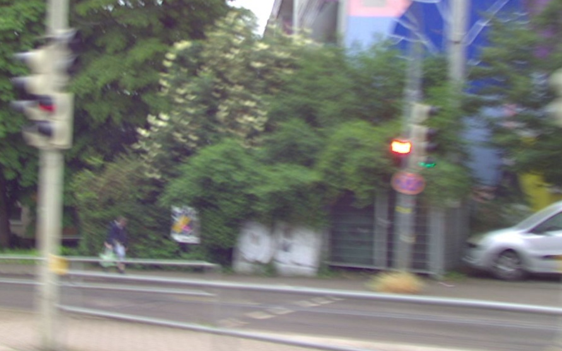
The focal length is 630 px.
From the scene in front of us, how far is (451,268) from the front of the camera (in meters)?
14.5

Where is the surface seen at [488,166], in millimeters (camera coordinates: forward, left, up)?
(19489, -5824, 200)

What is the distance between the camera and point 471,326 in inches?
330

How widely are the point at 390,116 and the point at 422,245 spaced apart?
141 inches

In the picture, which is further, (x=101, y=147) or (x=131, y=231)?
(x=101, y=147)

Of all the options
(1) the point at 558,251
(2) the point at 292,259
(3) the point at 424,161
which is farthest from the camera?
(2) the point at 292,259

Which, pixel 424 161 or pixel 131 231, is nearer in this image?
pixel 424 161

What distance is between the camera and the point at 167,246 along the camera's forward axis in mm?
18188

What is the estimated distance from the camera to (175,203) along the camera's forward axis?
18.5 m

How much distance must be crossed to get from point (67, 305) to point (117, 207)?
8.96 m

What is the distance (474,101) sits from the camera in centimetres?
1610

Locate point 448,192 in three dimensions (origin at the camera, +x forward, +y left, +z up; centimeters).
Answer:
(1473, -359, -39)

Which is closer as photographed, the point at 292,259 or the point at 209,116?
the point at 292,259

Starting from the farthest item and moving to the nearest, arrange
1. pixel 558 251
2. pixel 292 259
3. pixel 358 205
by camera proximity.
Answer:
pixel 358 205, pixel 292 259, pixel 558 251

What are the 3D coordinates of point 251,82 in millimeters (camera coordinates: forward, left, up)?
(18510, 879, 2614)

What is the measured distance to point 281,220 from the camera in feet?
54.0

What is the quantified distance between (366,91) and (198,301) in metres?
8.20

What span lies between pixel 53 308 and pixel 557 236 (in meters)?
10.1

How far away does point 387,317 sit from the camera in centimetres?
915

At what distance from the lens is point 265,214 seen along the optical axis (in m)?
16.4

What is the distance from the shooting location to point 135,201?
18759mm

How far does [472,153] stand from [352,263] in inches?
170

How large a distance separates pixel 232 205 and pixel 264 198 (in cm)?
106
